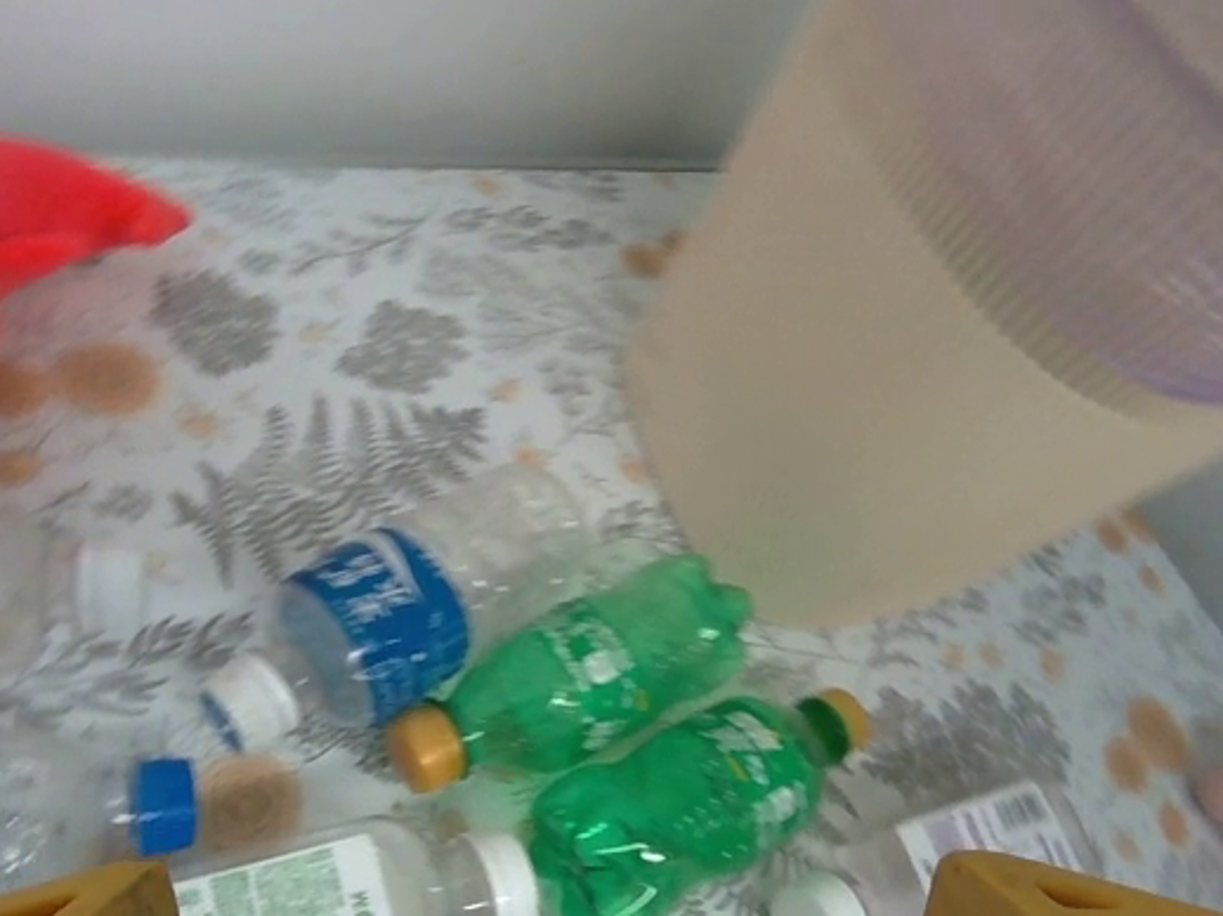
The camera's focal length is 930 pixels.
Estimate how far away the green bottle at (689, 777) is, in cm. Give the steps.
Actual span ≈ 6.0 cm
Edges: (664, 726), (737, 872)
Span in pixels = √((737 - 664)² + (872 - 726)²) = 163 px
Depth = focal length × actual span / span in pixels = 930 × 6.0 / 163 = 34.2 cm
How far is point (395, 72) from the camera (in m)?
0.537
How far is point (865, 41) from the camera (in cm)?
31.6
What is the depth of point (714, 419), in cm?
42.6
